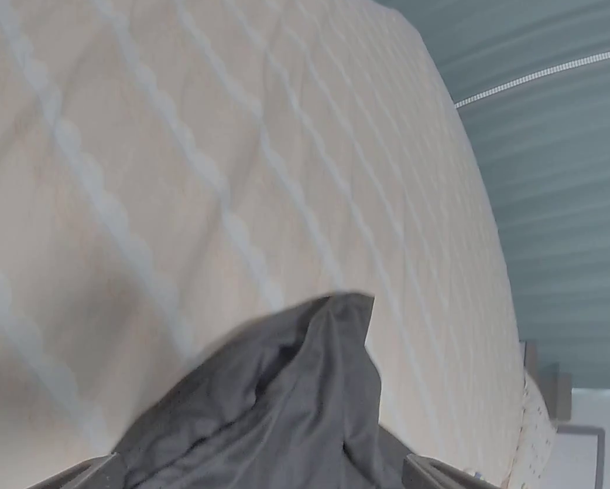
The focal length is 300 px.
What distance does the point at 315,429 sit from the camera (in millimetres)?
214

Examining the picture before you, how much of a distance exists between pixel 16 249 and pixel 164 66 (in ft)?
0.565

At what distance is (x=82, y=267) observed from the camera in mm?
137

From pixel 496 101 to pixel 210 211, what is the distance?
4.747 feet

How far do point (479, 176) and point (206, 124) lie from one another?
1.081 metres

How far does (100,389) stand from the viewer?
0.124m

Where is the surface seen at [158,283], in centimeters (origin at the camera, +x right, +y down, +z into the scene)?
(-8.6, 2.1, 16.6)

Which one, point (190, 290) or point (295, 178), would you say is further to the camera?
point (295, 178)

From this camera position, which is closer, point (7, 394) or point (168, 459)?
point (7, 394)

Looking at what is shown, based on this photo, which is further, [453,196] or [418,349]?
[453,196]

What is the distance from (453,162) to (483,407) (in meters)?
0.602

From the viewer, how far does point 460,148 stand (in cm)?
88.0

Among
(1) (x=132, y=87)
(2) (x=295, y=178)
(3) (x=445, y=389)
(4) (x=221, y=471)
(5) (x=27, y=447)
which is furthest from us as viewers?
(3) (x=445, y=389)

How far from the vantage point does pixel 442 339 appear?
0.460 m

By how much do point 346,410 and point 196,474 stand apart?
14.6 cm

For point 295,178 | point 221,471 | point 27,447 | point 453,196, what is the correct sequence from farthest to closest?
point 453,196 → point 295,178 → point 221,471 → point 27,447

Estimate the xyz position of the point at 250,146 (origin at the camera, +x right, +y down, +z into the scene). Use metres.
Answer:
(-0.043, -0.081, 0.249)

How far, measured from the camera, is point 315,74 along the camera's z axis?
36.2 cm

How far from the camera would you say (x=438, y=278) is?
490mm

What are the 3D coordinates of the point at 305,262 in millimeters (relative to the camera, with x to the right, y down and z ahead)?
(0, 15, 262)

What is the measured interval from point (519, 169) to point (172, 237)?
1532 mm

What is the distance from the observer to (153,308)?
159mm

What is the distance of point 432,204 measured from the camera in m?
0.540
